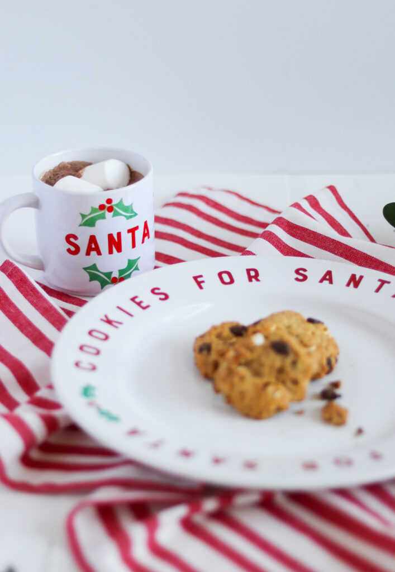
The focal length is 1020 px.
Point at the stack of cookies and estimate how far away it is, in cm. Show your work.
Position in the image: (265, 361)
Endpoints: (200, 371), (338, 349)
Size in pixels = √((338 − 200)² + (371 − 349)²) = 140 px
Physical size ≈ 7.7 cm
Depth = focal length × physical size / size in pixels = 1020 × 7.7 / 140 = 56.1 cm
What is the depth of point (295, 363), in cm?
56.0
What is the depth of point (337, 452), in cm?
53.2
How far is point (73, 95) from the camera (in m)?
0.964
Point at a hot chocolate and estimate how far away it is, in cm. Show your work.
Position in the image: (76, 172)
Endpoints: (42, 174), (143, 175)
Size in pixels = √((143 − 42)² + (175 − 174)²) = 101 px
Physical size ≈ 7.2 cm
Depth = focal length × physical size / size in pixels = 1020 × 7.2 / 101 = 72.7 cm
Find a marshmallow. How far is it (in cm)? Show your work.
Position in the image: (107, 174)
Endpoints: (80, 173), (129, 174)
Size in pixels = √((129 − 80)² + (174 − 173)²) = 49 px
Physical size ≈ 3.4 cm
Depth = focal length × physical size / size in pixels = 1020 × 3.4 / 49 = 70.8 cm
